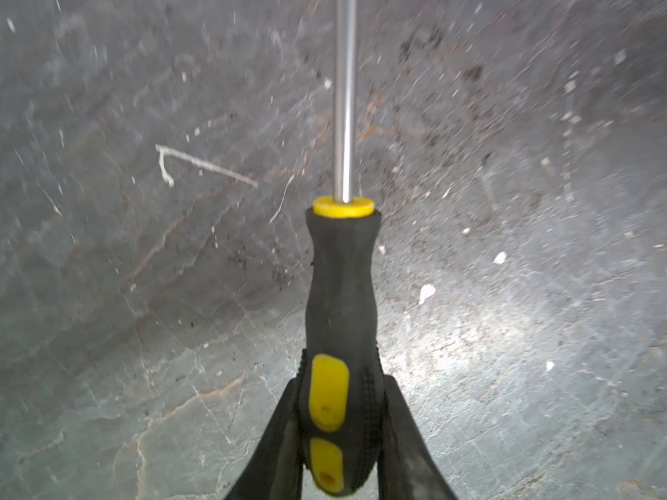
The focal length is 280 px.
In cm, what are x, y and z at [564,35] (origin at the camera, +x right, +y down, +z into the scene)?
(15.2, -13.2, 17.5)

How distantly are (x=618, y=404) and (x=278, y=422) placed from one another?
22.9 cm

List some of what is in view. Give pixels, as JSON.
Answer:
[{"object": "screwdriver", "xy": [341, 281]}]

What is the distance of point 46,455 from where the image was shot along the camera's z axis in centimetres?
19.3

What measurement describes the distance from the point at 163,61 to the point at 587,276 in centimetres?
30.8

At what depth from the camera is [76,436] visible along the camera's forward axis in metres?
0.192

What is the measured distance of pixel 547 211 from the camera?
17.7 cm

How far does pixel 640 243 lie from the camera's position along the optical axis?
0.575 feet

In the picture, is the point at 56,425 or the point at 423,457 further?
the point at 56,425

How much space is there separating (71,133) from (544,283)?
32.4 cm

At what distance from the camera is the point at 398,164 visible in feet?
0.592

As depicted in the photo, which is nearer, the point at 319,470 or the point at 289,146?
the point at 319,470

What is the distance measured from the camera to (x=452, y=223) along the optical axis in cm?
18.0

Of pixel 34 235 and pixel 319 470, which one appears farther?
pixel 34 235

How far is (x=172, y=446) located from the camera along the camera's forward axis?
190mm

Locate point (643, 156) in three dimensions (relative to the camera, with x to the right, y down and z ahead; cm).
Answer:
(20.2, -5.7, 17.4)

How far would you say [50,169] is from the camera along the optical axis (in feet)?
0.621

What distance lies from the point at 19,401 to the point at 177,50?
0.239m
